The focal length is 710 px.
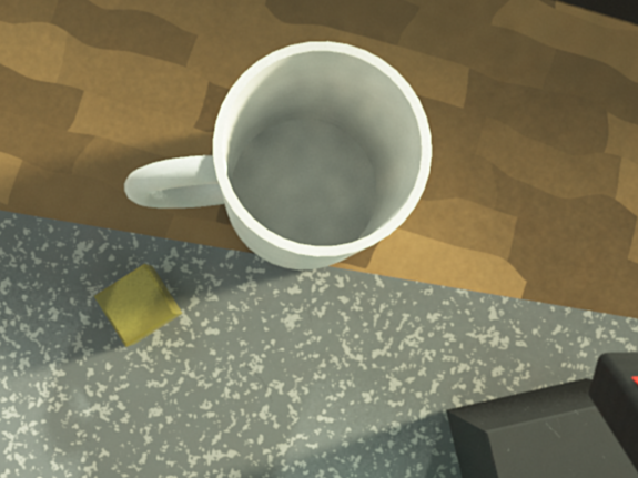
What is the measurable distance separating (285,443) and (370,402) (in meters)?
0.04

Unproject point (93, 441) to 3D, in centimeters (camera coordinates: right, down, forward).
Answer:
(-10.0, 9.1, 31.0)

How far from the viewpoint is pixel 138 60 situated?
0.33 m

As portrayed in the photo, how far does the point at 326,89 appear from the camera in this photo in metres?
0.28

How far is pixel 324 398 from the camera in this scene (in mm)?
321

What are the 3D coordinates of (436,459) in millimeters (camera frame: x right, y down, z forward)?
(52, 99, 323)

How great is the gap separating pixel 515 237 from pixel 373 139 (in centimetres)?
8.6

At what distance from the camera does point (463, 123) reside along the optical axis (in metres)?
0.34

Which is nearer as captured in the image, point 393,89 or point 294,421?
point 393,89

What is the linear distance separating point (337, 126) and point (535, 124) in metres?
0.10

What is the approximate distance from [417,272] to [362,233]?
3.2cm

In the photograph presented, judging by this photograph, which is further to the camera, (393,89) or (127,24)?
(127,24)

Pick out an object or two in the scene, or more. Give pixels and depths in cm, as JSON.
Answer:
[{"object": "block", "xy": [138, 304], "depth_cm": 29.2}, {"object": "box", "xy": [542, 448], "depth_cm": 27.2}, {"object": "mug", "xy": [305, 156], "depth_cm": 32.6}]

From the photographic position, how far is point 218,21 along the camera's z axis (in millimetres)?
334

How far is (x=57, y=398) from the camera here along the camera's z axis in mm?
310

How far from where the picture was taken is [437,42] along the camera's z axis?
34.3cm

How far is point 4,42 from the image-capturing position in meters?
0.32
